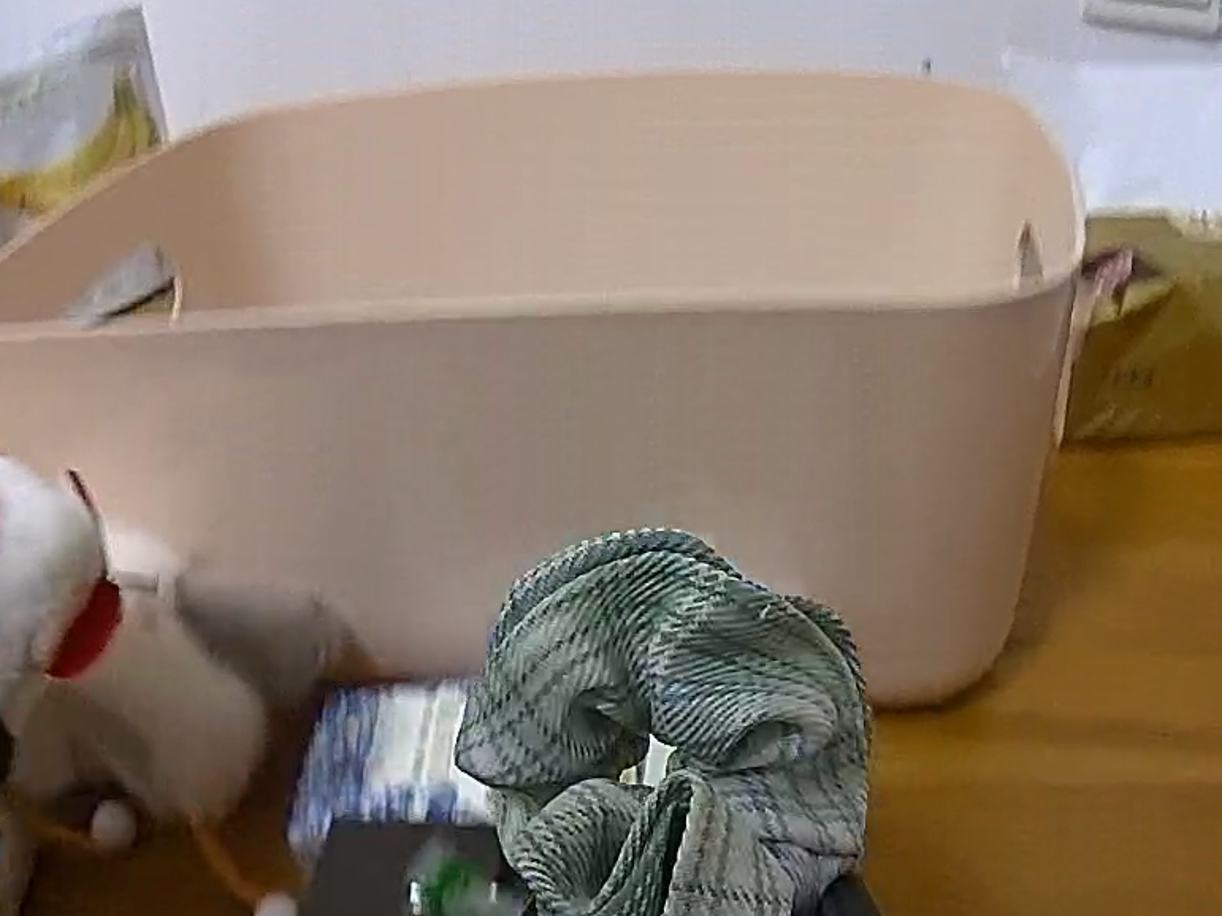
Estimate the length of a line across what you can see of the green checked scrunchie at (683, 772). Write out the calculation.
Physical size ≈ 4.0 cm
Edges: (532, 907), (868, 776)
Apparent size = √((868 − 532)² + (907 − 776)²) = 361 px
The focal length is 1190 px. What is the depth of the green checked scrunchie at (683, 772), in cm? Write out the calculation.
Distance from the camera = focal length × physical size ÷ apparent size = 1190 × 4.0 ÷ 361 = 13.2 cm
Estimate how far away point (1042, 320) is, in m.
0.22
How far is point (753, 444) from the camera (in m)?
0.24
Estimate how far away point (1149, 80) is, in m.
0.41
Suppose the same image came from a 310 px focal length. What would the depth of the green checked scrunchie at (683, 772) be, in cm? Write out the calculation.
Distance from the camera = focal length × physical size ÷ apparent size = 310 × 4.0 ÷ 361 = 3.4 cm
